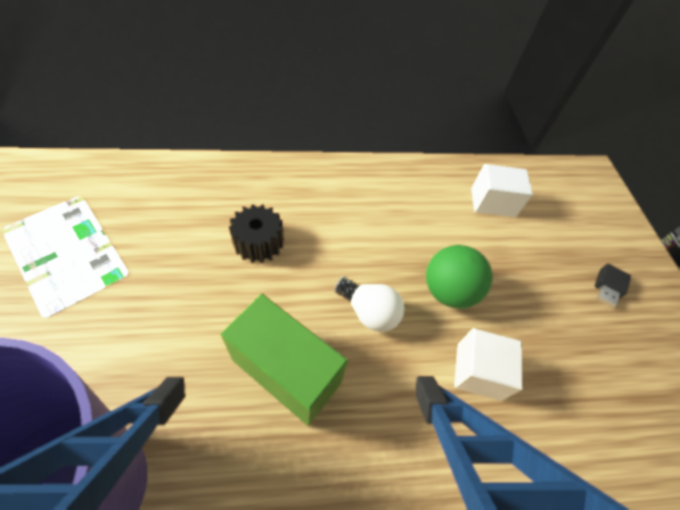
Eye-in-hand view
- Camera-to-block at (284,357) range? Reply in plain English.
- Maybe 7.7 inches.
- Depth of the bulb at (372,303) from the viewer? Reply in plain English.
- The depth is 9.3 inches.
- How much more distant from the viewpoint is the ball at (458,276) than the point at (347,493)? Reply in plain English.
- Looks like 1.3 inches.
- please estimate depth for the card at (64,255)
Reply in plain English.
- Approximately 10.5 inches.
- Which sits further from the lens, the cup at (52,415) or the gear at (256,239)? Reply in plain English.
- The gear.
